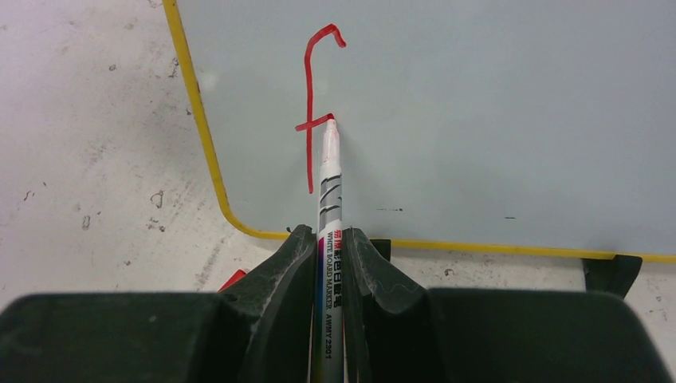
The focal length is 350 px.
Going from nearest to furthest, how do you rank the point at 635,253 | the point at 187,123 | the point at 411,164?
the point at 411,164 → the point at 635,253 → the point at 187,123

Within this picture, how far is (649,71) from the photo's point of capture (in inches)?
5.68

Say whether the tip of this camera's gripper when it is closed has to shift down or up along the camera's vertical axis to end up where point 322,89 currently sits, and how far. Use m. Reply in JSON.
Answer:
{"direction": "up", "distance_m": 0.065}

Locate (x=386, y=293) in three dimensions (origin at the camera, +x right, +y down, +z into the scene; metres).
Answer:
(0.011, 0.023, 0.076)

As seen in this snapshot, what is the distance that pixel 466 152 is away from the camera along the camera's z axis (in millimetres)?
175

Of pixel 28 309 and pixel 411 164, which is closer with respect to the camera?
pixel 28 309

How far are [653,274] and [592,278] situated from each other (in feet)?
0.15

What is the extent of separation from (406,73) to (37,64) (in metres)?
0.36

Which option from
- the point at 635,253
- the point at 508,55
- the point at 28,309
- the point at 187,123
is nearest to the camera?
the point at 28,309

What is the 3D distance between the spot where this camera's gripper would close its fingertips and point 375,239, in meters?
0.07

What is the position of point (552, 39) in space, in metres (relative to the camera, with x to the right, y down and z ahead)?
(0.090, -0.063, 0.141)

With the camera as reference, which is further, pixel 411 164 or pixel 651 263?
pixel 651 263

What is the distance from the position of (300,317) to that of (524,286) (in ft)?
0.67

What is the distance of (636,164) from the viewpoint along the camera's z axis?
6.71 inches

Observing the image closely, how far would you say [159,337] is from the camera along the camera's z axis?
0.03 metres

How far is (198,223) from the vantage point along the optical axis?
261 millimetres

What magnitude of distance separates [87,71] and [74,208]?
132mm

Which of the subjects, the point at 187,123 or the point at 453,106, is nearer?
the point at 453,106

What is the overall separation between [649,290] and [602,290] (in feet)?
0.15

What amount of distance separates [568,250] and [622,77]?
0.11 m

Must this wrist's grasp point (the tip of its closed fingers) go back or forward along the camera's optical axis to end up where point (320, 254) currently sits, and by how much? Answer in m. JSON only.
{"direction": "back", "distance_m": 0.024}

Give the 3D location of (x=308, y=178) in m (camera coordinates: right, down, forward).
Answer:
(-0.015, -0.007, 0.192)

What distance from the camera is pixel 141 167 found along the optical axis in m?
0.28

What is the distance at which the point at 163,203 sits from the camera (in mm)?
268

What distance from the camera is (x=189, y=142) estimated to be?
0.28 metres

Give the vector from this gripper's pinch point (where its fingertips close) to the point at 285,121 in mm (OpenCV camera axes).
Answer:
(-22, -53, 24)

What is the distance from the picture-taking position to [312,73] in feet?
0.52
